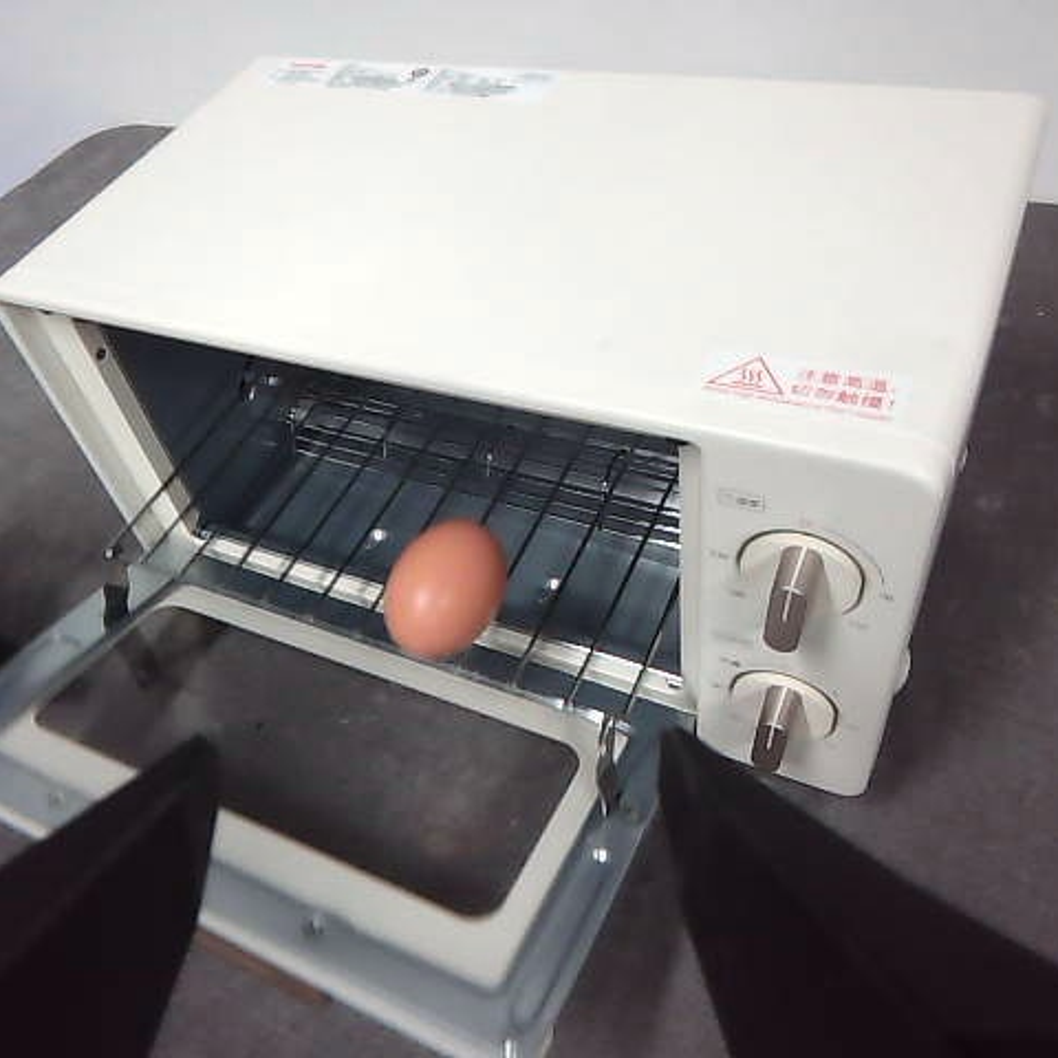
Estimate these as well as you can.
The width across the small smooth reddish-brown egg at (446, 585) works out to 6cm.
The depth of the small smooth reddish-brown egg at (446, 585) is 38cm.
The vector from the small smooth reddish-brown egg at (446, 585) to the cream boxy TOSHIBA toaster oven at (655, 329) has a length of 13cm.
